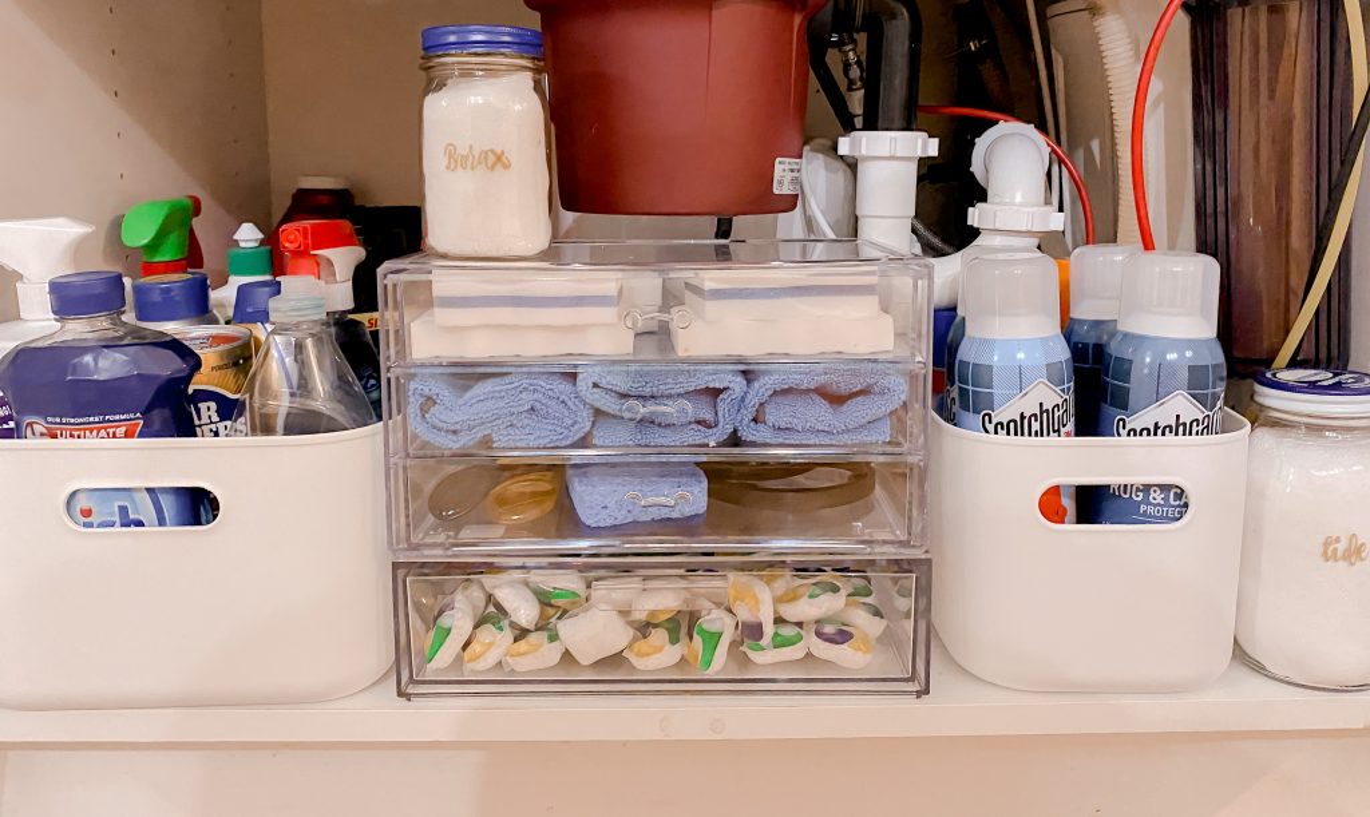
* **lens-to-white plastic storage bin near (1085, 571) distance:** 78.1 centimeters
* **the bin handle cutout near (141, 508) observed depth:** 77.5 centimeters
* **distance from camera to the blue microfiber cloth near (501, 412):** 78.5 centimeters
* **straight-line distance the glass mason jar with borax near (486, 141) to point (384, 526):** 22.9 centimeters
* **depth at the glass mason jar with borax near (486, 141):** 78.0 centimeters
